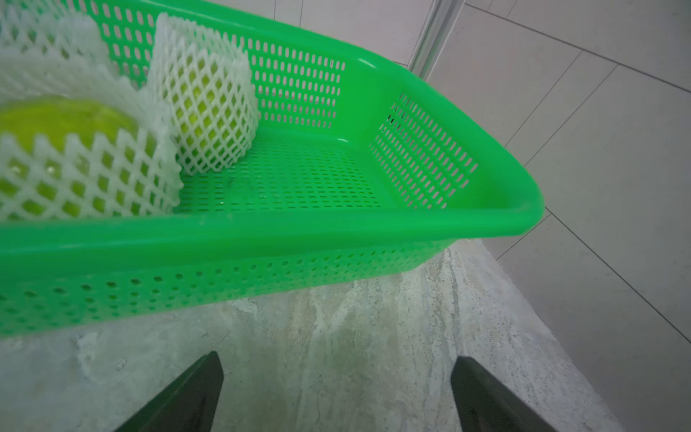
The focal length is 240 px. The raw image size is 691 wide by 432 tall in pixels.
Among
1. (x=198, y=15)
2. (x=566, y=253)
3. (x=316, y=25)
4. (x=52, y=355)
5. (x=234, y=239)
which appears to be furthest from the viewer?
(x=316, y=25)

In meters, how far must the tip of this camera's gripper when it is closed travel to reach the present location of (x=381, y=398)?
0.08

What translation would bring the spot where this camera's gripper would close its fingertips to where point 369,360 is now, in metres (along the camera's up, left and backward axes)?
(-0.031, -0.022, -0.067)

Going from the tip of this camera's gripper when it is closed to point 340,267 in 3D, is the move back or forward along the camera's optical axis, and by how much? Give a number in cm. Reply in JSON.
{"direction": "forward", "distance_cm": 6.9}

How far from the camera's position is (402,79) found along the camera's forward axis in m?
0.26

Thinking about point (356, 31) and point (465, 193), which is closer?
point (465, 193)

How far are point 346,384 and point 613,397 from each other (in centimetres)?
23.2

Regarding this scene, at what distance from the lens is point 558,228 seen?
244mm

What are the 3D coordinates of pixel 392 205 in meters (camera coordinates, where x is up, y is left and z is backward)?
(0.024, -0.062, -0.261)

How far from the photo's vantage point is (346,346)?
0.16m

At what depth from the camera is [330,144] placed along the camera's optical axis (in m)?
0.31

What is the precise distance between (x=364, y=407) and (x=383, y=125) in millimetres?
262

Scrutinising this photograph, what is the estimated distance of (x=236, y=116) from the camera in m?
0.20

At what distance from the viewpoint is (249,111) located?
206 millimetres

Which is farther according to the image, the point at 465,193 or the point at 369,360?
the point at 465,193

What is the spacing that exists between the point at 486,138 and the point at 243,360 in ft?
0.77

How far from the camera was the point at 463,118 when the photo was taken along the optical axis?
0.713 ft

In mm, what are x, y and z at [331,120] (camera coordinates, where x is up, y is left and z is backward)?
(126, 5, -302)

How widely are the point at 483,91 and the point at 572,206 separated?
19.1 cm

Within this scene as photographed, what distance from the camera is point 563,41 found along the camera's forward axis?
248mm

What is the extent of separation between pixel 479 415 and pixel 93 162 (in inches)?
6.85

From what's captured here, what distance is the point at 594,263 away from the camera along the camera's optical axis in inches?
8.63

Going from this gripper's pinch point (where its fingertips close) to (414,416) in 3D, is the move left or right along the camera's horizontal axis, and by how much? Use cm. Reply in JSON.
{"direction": "right", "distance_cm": 4.8}

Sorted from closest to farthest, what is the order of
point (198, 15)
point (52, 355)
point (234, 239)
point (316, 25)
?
point (234, 239), point (52, 355), point (198, 15), point (316, 25)

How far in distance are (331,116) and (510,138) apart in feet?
0.73

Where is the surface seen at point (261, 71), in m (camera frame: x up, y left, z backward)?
(0.152, 0.077, -0.252)

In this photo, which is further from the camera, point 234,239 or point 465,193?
point 465,193
